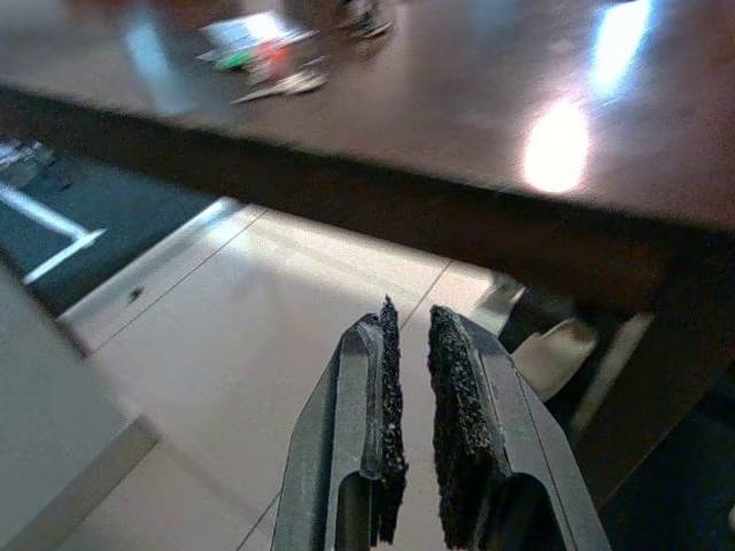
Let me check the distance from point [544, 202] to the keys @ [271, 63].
About 23.2 cm.
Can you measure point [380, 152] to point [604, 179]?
They're about 10.8 cm apart.
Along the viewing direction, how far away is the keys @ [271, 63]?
Somewhere near 33.8 cm.
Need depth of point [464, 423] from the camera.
Close to 7.6 cm.
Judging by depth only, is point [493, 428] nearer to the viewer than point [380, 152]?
yes
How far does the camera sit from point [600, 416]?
It's roughly 28.3 cm from the lens.
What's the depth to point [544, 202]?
Close to 21.0 cm.
